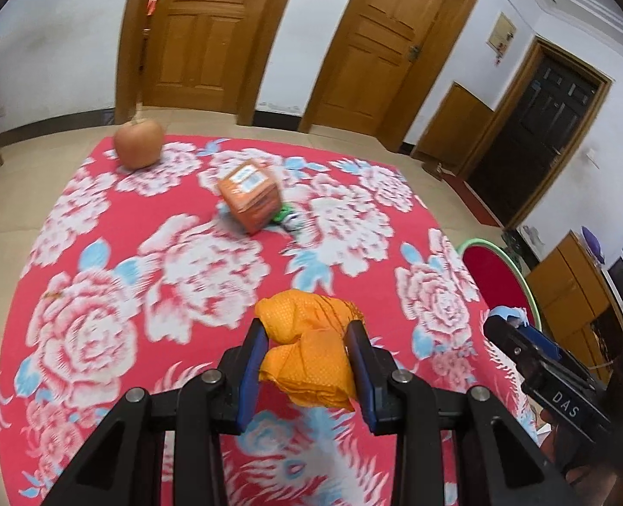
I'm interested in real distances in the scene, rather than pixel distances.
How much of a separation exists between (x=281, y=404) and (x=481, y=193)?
3.024m

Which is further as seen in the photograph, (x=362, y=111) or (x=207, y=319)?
(x=362, y=111)

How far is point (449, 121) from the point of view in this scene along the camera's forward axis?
2032mm

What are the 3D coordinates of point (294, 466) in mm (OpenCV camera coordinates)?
(-11, 142, 134)

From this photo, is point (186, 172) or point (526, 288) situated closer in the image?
point (186, 172)

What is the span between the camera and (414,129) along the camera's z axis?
2094mm

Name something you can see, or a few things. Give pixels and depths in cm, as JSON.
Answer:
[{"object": "worktop", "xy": [98, 241], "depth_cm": 19.3}, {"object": "orange box", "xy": [249, 200], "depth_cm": 22.0}, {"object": "apple", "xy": [138, 144], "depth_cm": 24.2}, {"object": "orange crumpled wrapper", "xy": [310, 344], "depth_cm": 9.7}]

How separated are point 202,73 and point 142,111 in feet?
1.720

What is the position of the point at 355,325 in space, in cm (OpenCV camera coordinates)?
(1.8, 2.9, 10.3)

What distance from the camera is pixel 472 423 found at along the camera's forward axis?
0.165 feet

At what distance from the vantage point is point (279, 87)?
1.520m

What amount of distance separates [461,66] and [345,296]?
8.128 feet

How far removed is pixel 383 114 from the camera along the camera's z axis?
2167 mm

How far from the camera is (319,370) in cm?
8.7

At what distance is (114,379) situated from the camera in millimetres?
129

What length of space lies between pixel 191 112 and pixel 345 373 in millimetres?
2054

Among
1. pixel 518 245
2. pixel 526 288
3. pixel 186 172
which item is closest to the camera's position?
pixel 186 172

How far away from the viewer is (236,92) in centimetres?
161.8
